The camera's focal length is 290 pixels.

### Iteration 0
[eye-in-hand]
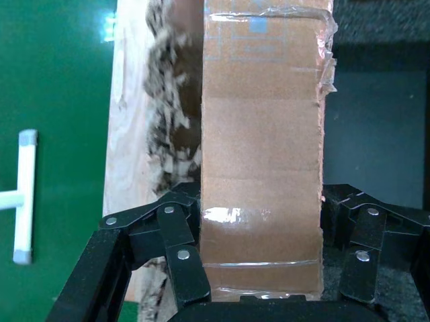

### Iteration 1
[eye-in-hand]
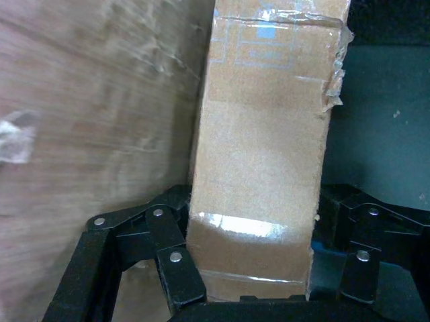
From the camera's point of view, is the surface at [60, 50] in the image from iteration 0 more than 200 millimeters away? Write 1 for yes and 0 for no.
1
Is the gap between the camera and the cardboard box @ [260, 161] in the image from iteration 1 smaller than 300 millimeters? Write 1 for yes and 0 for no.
1
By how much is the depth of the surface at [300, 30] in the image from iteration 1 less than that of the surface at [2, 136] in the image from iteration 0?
297 millimeters
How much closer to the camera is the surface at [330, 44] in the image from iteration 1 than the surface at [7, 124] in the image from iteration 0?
295 millimeters
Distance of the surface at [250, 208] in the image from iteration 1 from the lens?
~122 millimeters
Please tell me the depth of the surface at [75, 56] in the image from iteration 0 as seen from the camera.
~375 millimeters
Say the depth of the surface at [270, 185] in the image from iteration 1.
~120 millimeters
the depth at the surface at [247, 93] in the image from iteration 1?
~120 millimeters
